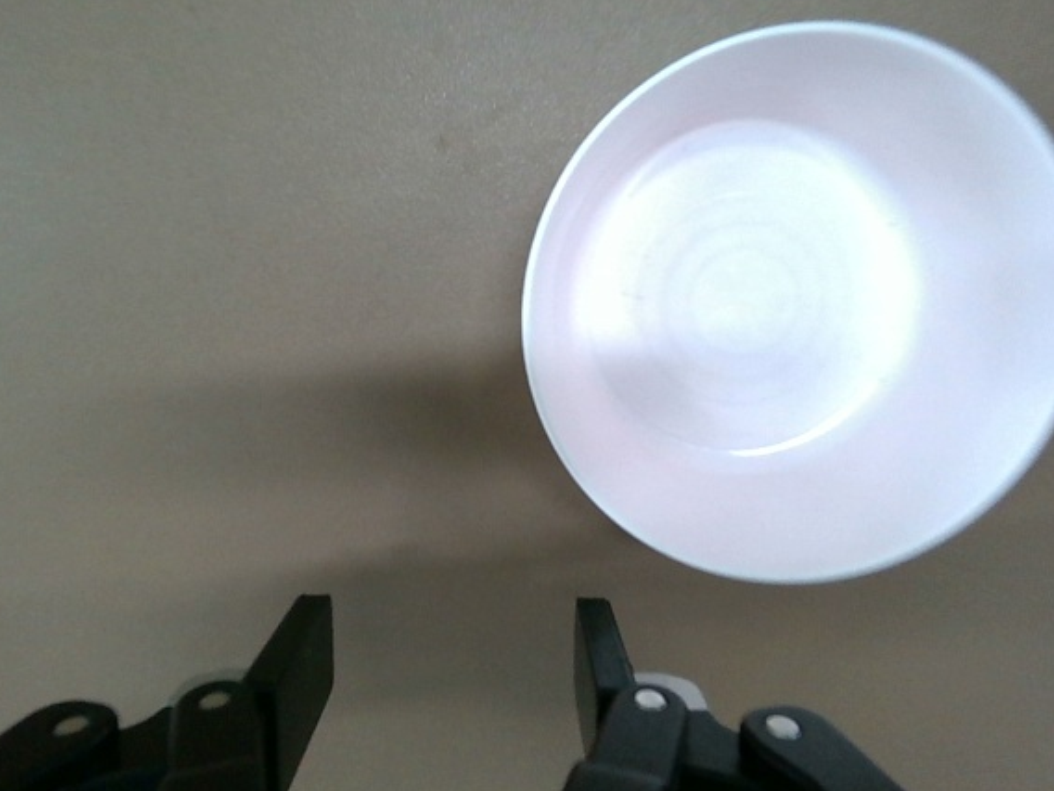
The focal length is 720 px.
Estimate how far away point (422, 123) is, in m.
0.188
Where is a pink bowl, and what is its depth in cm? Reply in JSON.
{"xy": [804, 298], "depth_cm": 18.8}
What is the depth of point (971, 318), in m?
0.171
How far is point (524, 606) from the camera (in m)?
0.209
